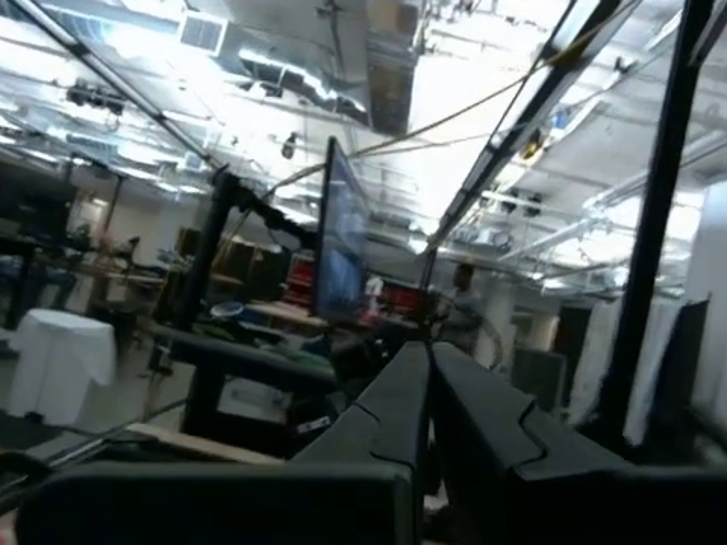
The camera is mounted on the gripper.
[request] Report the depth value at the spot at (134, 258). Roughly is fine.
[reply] 4.6 metres
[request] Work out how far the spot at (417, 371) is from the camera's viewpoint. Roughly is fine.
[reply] 0.1 metres
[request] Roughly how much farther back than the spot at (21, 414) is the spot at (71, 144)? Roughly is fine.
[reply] 1.7 metres
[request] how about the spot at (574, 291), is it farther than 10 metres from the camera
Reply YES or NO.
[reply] NO
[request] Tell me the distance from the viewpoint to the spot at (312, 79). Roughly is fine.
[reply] 3.8 metres
